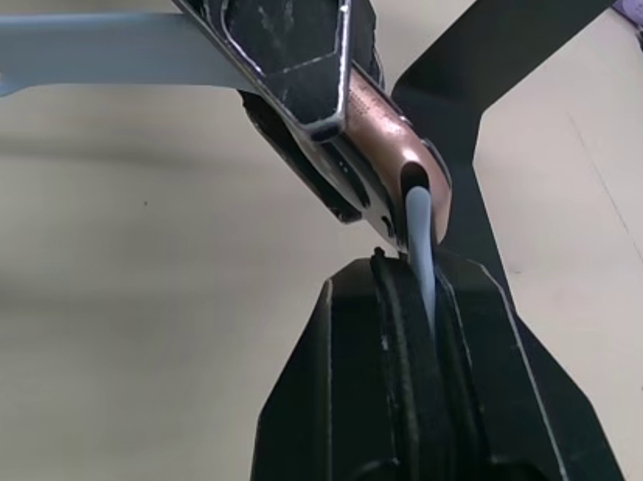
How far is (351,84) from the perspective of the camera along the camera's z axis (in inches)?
2.76

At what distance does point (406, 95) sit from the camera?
26.0 cm

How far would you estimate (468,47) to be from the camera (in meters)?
0.24

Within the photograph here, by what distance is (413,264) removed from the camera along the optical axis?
77 millimetres

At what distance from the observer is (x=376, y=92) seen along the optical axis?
7.2cm

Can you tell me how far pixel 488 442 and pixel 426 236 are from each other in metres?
0.03

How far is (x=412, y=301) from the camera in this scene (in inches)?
2.88

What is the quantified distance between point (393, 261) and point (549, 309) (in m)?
0.21

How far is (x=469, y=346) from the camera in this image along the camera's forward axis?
66 millimetres

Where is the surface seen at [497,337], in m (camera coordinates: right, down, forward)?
(0.020, 0.011, 0.068)

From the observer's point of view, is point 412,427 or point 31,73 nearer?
point 412,427

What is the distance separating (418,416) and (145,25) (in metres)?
0.06

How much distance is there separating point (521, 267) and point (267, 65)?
0.23 meters

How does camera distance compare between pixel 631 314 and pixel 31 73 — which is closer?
pixel 31 73

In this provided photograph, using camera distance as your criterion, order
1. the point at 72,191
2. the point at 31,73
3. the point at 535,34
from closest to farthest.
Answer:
the point at 31,73 < the point at 72,191 < the point at 535,34

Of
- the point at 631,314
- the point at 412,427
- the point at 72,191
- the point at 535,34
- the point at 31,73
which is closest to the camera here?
the point at 412,427

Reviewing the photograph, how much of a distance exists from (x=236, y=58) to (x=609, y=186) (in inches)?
13.11

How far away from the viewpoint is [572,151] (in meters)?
0.35

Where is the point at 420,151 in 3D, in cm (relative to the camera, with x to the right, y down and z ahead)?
(1.2, -1.1, 7.4)

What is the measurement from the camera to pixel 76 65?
93 mm

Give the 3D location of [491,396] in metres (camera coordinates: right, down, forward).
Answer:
(0.017, 0.016, 0.062)

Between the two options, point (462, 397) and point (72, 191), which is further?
point (72, 191)
